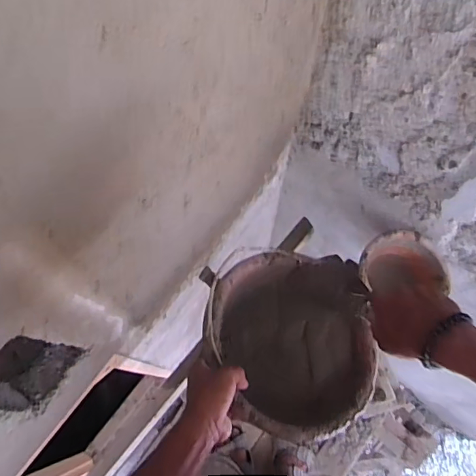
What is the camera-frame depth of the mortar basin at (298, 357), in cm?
69.4
